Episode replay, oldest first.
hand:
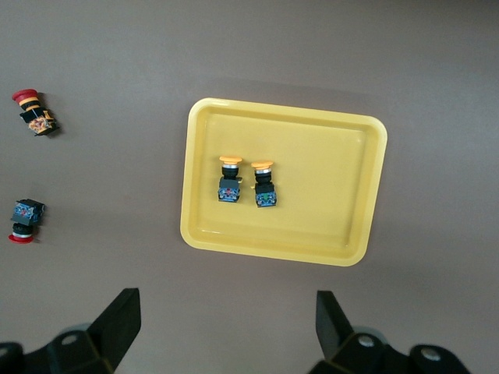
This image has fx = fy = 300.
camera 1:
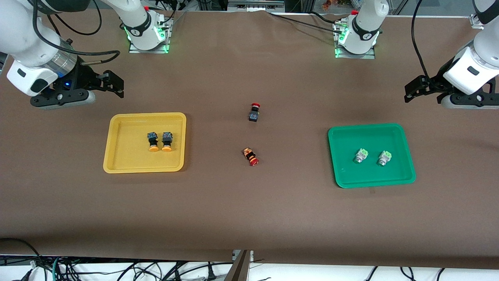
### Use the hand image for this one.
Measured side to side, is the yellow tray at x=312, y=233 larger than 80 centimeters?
No

